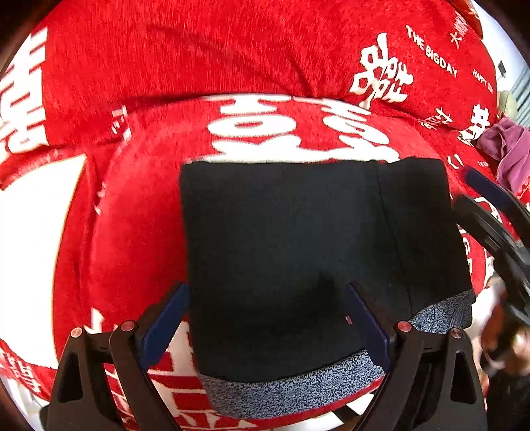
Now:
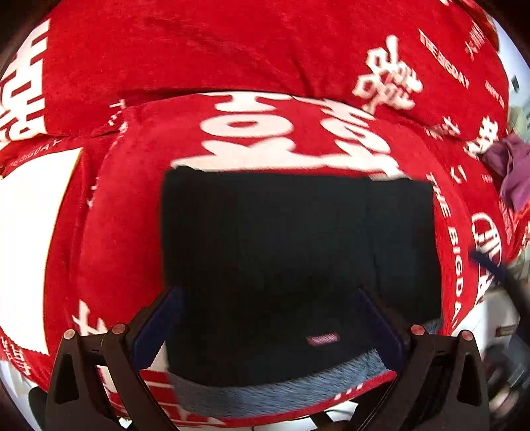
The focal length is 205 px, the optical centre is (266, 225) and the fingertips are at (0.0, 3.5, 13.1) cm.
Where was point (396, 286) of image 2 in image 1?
[419, 262]
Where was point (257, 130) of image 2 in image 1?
[263, 129]
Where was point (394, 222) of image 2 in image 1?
[407, 201]
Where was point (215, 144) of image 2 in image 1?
[224, 144]
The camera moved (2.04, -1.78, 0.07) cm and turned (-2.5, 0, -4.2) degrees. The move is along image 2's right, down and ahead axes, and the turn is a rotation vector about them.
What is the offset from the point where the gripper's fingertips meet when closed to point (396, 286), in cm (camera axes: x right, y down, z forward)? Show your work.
In image 1: (419, 262)
Lens distortion: too large to triangulate
Depth by eye: about 15.3 cm
Right of the camera: about 11.8 cm
Down from the camera: about 5.6 cm
Offset = (right, down, depth) - fingertips = (11.8, 5.6, 15.3) - (0.0, 3.5, 13.1) = (11.8, 2.1, 2.2) cm
Between the fingers? no
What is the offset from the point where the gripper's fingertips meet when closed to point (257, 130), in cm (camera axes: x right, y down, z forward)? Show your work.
In image 1: (263, 129)
Lens distortion: too large to triangulate
Depth by eye: about 29.1 cm
Right of the camera: about -1.4 cm
Down from the camera: about -14.6 cm
Offset = (right, down, depth) - fingertips = (-1.4, -14.6, 29.1) - (0.0, 3.5, 13.1) = (-1.4, -18.1, 16.0) cm
Between the fingers? no
